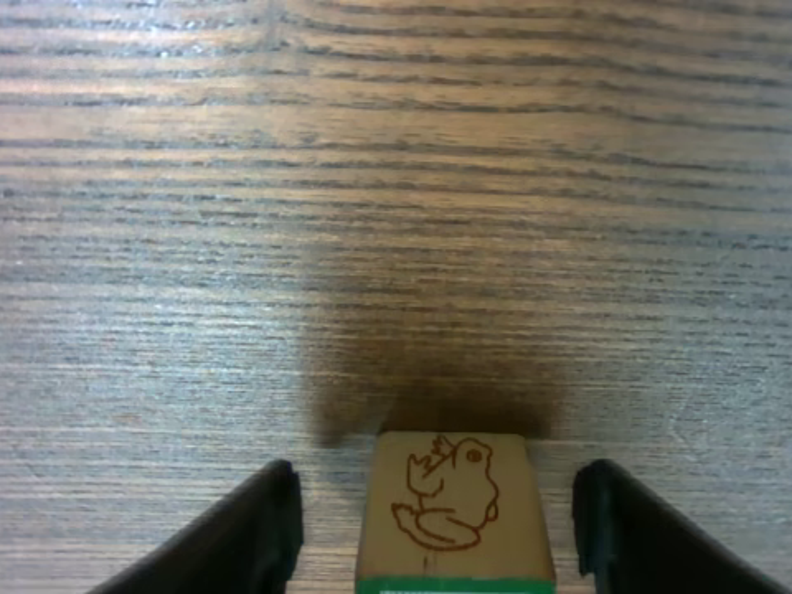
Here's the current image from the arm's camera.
Check whether the small wooden cube near x=454, y=537 sits less than 1 in away from the jaw tips. Answer yes or no.
Answer: Yes.
